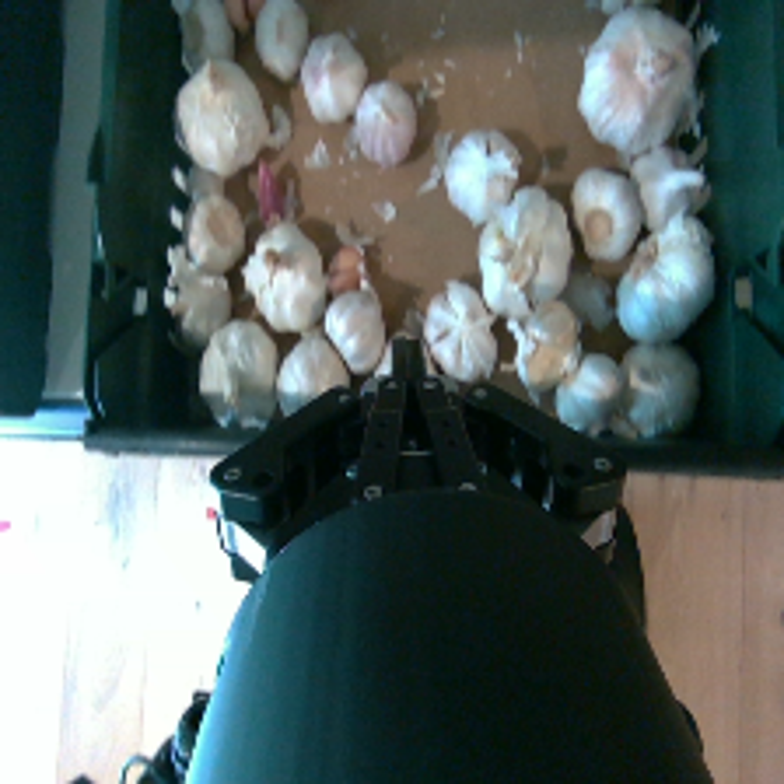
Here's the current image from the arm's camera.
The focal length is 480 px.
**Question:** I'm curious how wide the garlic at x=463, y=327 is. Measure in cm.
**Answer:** 3.8

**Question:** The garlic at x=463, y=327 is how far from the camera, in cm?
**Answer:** 27.6

